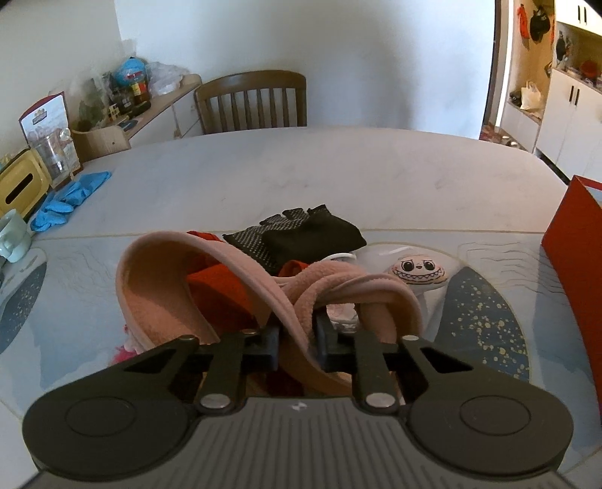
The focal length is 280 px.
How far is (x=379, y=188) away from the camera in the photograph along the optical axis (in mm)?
353

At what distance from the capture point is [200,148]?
19.37 inches

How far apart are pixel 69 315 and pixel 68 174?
445 mm

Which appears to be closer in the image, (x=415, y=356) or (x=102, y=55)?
(x=415, y=356)

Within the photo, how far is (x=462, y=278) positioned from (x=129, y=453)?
283mm

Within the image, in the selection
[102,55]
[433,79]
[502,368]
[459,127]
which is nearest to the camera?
[502,368]

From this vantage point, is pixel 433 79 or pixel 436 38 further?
pixel 433 79

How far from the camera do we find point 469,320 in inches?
8.27

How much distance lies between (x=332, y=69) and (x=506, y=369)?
1.123 m

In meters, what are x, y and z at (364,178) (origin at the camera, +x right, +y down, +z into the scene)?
(0.090, -0.100, 0.370)

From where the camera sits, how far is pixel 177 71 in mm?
896

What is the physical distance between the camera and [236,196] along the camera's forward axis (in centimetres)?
36.4

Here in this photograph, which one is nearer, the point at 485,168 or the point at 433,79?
the point at 485,168

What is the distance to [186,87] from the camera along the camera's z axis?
2.942 feet

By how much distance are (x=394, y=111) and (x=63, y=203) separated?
1193mm

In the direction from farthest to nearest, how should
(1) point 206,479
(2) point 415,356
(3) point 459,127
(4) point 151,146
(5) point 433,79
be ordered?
(3) point 459,127 → (5) point 433,79 → (4) point 151,146 → (2) point 415,356 → (1) point 206,479

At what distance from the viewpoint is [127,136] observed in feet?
1.896

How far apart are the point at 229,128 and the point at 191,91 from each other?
0.779 ft

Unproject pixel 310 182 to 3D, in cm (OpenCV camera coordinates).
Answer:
(1.6, -9.3, 37.1)

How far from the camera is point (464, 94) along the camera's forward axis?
94.0 centimetres

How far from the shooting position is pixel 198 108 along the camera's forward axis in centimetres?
97.0

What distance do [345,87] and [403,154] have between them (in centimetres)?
77.2

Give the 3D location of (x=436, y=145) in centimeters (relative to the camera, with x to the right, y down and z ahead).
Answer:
(24.8, -19.1, 43.8)
